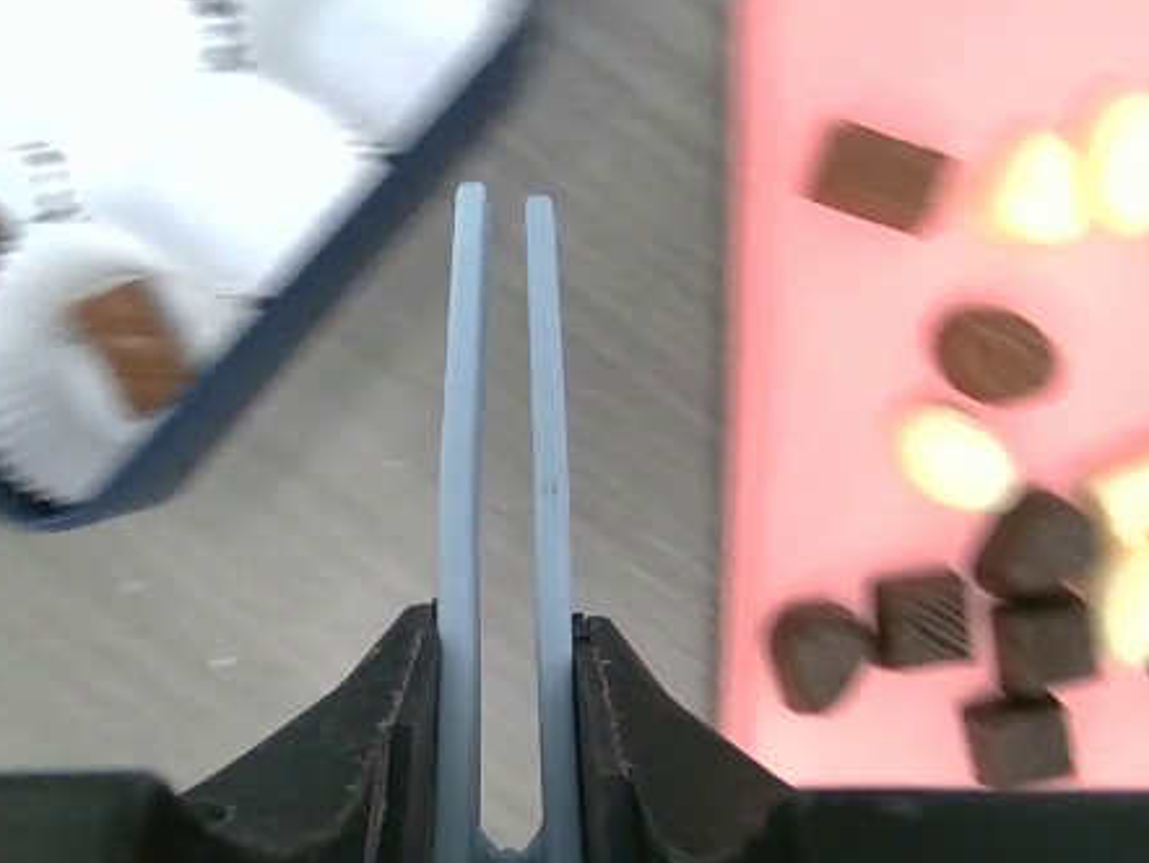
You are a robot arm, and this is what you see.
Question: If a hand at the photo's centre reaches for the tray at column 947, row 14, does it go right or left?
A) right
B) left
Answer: A

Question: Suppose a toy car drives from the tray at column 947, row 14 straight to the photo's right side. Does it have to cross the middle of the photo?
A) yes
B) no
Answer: B

